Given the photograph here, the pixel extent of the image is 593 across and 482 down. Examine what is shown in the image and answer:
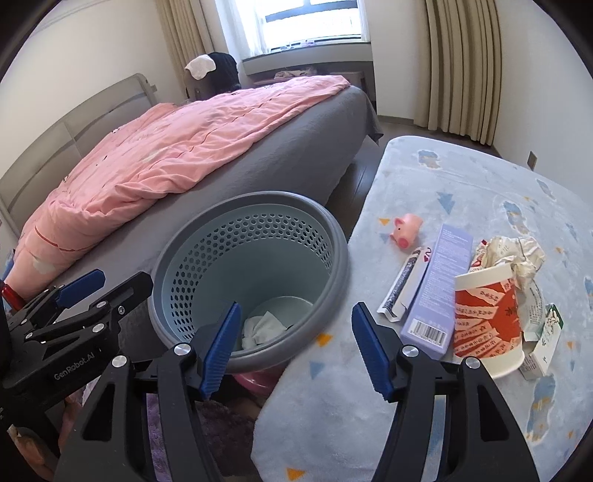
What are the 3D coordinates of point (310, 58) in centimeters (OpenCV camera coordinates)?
(12.2, -182.5, 162.7)

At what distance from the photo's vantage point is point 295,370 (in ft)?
0.603

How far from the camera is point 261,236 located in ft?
1.306

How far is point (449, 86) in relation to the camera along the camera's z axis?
1066 mm

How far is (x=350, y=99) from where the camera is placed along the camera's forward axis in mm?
777

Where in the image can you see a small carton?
[545,337]

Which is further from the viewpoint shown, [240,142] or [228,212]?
[240,142]

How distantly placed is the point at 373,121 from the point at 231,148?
0.845 m

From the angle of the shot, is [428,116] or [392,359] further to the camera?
[428,116]

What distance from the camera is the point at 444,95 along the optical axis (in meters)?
1.147

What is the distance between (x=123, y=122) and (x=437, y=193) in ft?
7.782

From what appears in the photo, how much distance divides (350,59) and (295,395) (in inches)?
90.91

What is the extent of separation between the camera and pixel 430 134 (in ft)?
4.582

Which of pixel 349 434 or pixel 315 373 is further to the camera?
pixel 315 373

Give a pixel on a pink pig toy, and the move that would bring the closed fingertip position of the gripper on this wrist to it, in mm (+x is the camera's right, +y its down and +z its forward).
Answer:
[406,230], offset (122, -57, 107)

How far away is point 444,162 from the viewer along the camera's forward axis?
367 mm

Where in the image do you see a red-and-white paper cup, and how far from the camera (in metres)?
(485, 319), 0.112 metres

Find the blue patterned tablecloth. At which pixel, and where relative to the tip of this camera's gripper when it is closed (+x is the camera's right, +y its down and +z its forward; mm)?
[463, 174], offset (317, -179, 207)

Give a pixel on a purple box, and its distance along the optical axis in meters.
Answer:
[441, 289], 0.176 meters

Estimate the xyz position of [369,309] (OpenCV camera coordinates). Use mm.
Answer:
(71, 61, 211)

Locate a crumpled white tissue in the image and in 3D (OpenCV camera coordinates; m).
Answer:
(263,328), at (-0.071, 0.168, 0.455)

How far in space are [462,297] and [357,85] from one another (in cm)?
216.5

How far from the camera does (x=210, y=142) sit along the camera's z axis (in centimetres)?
47.5
